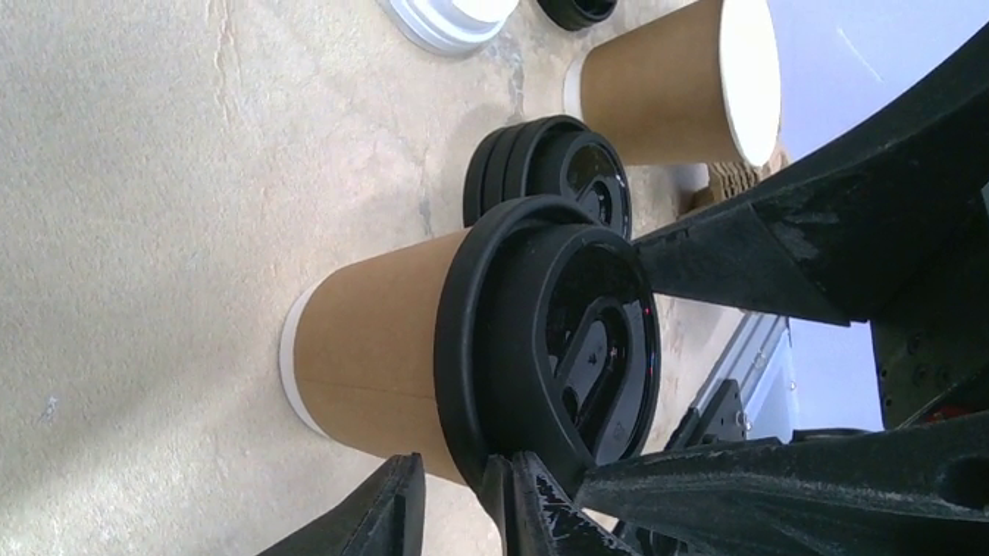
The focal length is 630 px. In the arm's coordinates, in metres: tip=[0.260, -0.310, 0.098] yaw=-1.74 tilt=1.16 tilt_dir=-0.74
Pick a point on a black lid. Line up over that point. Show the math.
Black lid: pixel (545, 316)
Where the gripper would land: (464, 465)
Offset right in the image: about 0.008 m
Offset up in the image: about 0.035 m
Image right, in the arm's axes = (cos(yaw), sin(yaw)) = (cos(-1.74), sin(-1.74)) = (-0.168, -0.986)
Image up, in the arm's axes = (-sin(yaw), cos(yaw)) = (0.986, -0.168)
Move = offset right * image right + offset up * image up = 0.008 * (-0.168, -0.986) + 0.035 * (0.986, -0.168) = (0.033, -0.014) m
Target = tip + move = (0.260, -0.310) + (0.033, -0.014) = (0.293, -0.324) m
Length of the move = sqrt(0.033^2 + (-0.014)^2) = 0.036 m
Lined up to begin with (within 0.02 m)? 0.036 >= 0.02, so no
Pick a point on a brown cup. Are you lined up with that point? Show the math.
Brown cup: pixel (676, 87)
Where the gripper would land: (464, 465)
Offset right in the image: about 0.166 m
Offset up in the image: about 0.160 m
Image right, in the arm's axes = (cos(yaw), sin(yaw)) = (cos(-1.74), sin(-1.74)) = (-0.168, -0.986)
Image up, in the arm's axes = (-sin(yaw), cos(yaw)) = (0.986, -0.168)
Move = offset right * image right + offset up * image up = 0.166 * (-0.168, -0.986) + 0.160 * (0.986, -0.168) = (0.130, -0.191) m
Target = tip + move = (0.260, -0.310) + (0.130, -0.191) = (0.390, -0.501) m
Length of the move = sqrt(0.130^2 + (-0.191)^2) = 0.231 m
Lined up (within 0.02 m)? 0.231 >= 0.02, so no
